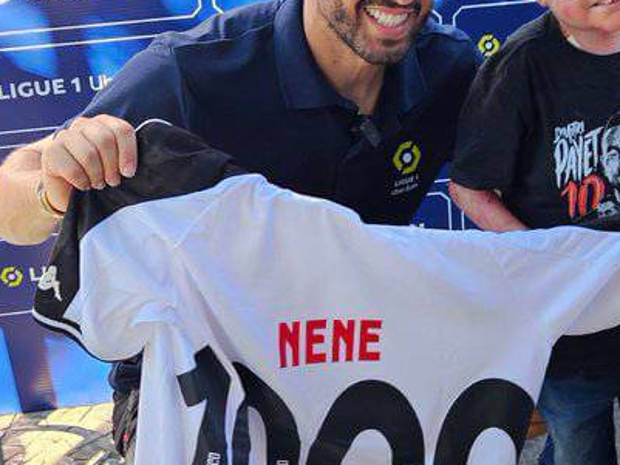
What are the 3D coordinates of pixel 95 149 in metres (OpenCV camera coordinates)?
(-0.31, -0.12, 1.70)

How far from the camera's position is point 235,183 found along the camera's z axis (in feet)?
5.42

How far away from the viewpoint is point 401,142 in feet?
7.33

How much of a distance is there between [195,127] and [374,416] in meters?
0.73

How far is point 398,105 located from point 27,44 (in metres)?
1.52

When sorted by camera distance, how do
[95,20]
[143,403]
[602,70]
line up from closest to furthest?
[143,403], [602,70], [95,20]

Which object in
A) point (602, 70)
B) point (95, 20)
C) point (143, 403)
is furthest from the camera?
point (95, 20)

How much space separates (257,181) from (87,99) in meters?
1.88

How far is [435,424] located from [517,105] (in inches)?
24.6

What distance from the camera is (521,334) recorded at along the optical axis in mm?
1698

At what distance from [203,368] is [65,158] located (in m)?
0.38

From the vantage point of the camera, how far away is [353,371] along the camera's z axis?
1.71 meters

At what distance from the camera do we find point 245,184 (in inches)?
64.9

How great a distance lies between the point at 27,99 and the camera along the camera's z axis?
3.39 meters

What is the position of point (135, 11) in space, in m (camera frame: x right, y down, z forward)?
(-0.51, -0.65, 3.33)

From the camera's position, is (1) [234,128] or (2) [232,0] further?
(2) [232,0]

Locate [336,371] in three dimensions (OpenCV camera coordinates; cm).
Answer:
(4, 20, 171)

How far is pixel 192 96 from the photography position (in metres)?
2.19

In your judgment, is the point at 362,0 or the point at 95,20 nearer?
the point at 362,0

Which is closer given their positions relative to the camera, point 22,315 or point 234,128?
point 234,128

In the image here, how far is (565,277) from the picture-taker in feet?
5.56

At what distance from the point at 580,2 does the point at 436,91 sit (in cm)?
41

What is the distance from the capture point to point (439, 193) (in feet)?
11.7
